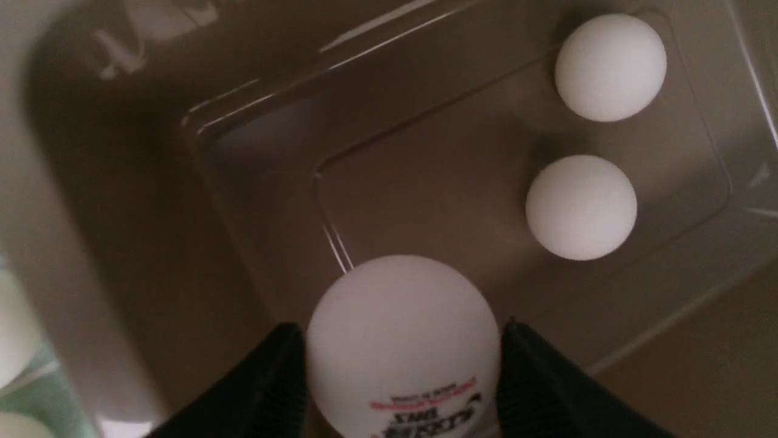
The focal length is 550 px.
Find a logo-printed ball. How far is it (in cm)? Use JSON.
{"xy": [400, 346], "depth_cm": 9.7}
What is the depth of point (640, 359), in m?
0.240
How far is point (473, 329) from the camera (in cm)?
10.4
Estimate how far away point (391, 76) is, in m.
0.209
